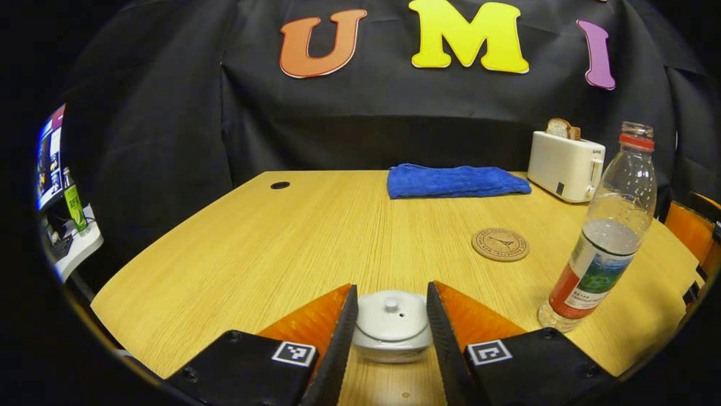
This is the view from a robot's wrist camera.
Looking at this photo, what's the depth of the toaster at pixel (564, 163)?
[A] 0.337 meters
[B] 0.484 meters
A
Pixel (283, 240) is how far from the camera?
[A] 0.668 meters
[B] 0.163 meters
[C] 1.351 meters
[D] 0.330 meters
D
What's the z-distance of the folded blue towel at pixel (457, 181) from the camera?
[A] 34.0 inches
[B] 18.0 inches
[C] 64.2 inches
B
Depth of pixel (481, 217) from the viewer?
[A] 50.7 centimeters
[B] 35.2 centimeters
B
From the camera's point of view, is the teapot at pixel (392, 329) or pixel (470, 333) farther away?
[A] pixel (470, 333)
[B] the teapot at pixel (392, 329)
B
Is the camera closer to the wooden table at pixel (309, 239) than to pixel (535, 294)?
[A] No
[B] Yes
A
